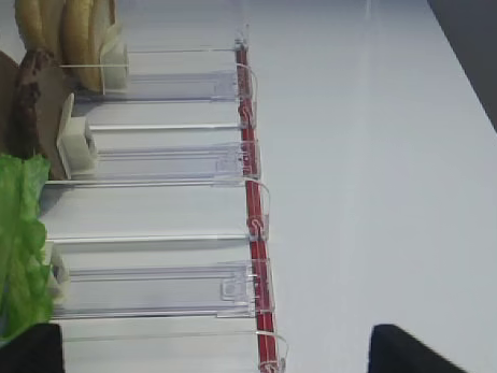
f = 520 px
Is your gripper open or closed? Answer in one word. Open
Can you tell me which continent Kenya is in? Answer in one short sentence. Kenya is in Africa.
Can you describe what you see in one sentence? I see a white surface with a row of clear plastic dividers edged by a red strip, and some green, brown and tan pieces that look like burger ingredients along the left side.
What is the current distance between the fingertips and the lettuce at (2, 253)? (in mm) The fingertips are 177 millimeters from the lettuce at (2, 253).
Check the distance from my fingertips to the red strip at (259, 280). (in mm) 222 millimeters, roughly.
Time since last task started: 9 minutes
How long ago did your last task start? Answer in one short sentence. My last task started 9 minutes ago.
How far forward until the jaws are level with the meat patties at (6, 101)? (in mm) Roughly 251 millimeters ahead of the tips.
